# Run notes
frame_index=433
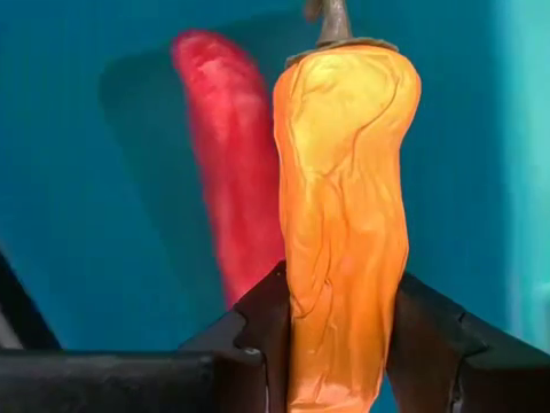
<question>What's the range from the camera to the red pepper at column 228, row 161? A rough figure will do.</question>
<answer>Maybe 14 cm.</answer>
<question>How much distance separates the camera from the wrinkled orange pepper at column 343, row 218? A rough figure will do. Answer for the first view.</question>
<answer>That's 8 cm.</answer>
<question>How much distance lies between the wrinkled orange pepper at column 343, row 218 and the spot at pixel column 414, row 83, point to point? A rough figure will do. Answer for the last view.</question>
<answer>~3 cm</answer>
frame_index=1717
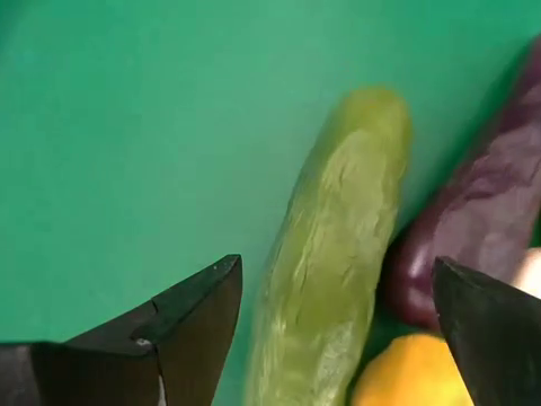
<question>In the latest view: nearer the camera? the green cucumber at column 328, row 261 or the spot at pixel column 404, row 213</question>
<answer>The green cucumber at column 328, row 261, I think.</answer>
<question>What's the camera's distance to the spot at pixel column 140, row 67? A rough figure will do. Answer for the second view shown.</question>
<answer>Roughly 18 cm from the viewpoint.</answer>
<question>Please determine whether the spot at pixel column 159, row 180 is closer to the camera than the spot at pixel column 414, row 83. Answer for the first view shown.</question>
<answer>No</answer>
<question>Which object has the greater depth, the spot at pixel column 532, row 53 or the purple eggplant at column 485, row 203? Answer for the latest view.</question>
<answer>That's the spot at pixel column 532, row 53.</answer>
